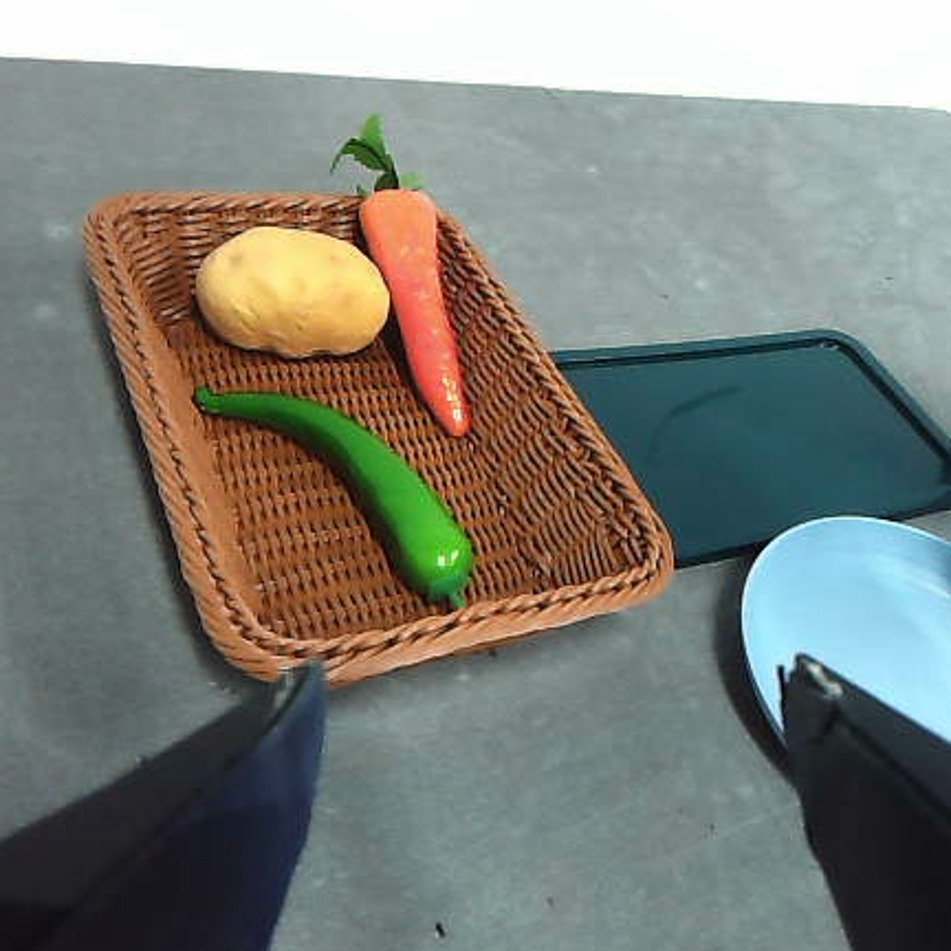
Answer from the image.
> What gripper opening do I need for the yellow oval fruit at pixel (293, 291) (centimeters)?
Somewhere near 6.1 centimeters.
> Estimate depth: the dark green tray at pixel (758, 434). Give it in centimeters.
Roughly 60.6 centimeters.
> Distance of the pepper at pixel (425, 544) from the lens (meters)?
About 0.418 meters from the camera.
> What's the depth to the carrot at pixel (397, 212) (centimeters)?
Looks like 52.0 centimeters.
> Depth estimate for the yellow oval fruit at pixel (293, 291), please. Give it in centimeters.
Its depth is about 47.7 centimeters.
